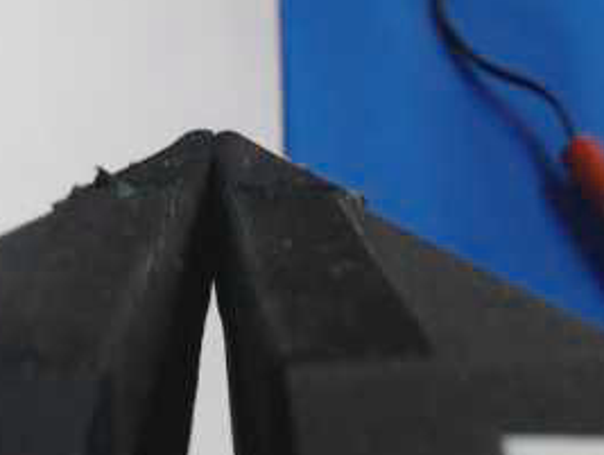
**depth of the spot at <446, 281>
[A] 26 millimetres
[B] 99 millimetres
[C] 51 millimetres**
[B]

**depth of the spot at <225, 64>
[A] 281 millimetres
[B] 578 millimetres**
[B]

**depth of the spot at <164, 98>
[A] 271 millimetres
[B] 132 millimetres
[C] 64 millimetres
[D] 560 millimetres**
[D]

